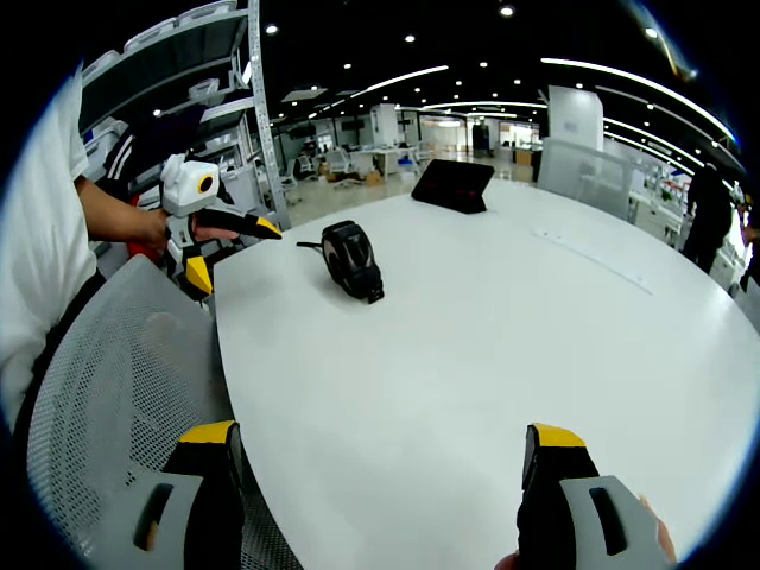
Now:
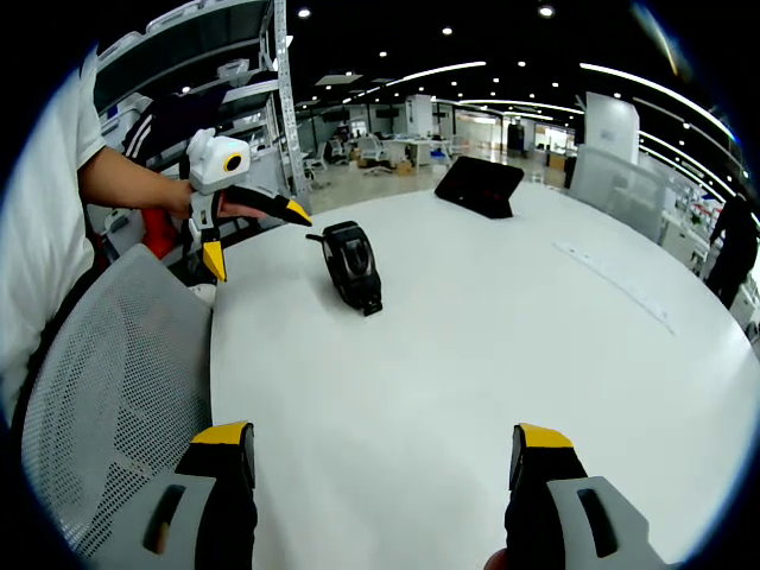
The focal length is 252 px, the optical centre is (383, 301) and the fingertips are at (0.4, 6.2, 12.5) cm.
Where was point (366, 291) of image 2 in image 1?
[368, 281]
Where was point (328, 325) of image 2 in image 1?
[334, 317]
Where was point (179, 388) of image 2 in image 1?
[194, 395]
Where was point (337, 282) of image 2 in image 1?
[340, 276]
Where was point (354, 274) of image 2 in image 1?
[357, 266]
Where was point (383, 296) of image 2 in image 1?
[383, 284]
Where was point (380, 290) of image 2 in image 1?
[381, 278]
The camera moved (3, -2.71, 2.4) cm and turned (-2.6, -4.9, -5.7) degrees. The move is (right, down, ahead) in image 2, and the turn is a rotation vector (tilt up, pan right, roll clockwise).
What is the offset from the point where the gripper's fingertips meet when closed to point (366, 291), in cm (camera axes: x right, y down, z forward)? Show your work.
Same point in image 1: (368, 281)
Lens distortion: small
Corrected for the turn = (368, 281) rotated by (2.6, 4.9, 5.7) degrees = (392, 269)
Disparity in x = 392 - 366 = 26 px
Pixels from centre = 392 - 383 = 9 px
Depth = (focal length × move right - pixels from centre × move ahead) / disparity = (252 × 3 - 9 × 2.4) / 26 = (756 - 21.6) / 26 = 734.4 / 26 = 28.2 cm
Right of the camera = (x - centre x) × depth / focal length = (366 - 383) × 28.2 / 252 = -1.9 cm
Down from the camera = (y - centre y) × depth / focal length = (291 - 301) × 28.2 / 252 = -1.1 cm
From the fingertips = (right, down, depth) - fingertips = (-1.9, -1.1, 28.2) - (0.4, 6.2, 12.5) = (-2.3, -7.3, 15.7) cm
Between the fingers? no
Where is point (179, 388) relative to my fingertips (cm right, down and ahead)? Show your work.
Same point in image 1: (194, 395)
Lens distortion: too large to triangulate
Estimated depth ≈ 19.4 cm
Right of the camera ≈ -22.0 cm
Down from the camera ≈ 9.4 cm
From the fingertips = (right, down, depth) - fingertips = (-22.0, 9.4, 19.4) - (0.4, 6.2, 12.5) = (-22.4, 3.2, 6.9) cm
Between the fingers? no
